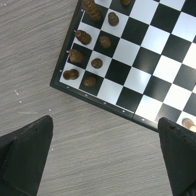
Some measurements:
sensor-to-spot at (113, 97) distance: 27.2 cm.
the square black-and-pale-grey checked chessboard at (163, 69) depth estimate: 25.2 cm.
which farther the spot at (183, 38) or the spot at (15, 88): The spot at (15, 88).
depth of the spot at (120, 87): 26.7 cm.
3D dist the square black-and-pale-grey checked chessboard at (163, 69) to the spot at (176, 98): 4.7 cm.
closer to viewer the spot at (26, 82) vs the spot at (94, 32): The spot at (94, 32).
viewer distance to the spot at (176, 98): 25.6 cm.
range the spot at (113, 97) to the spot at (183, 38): 13.1 cm.
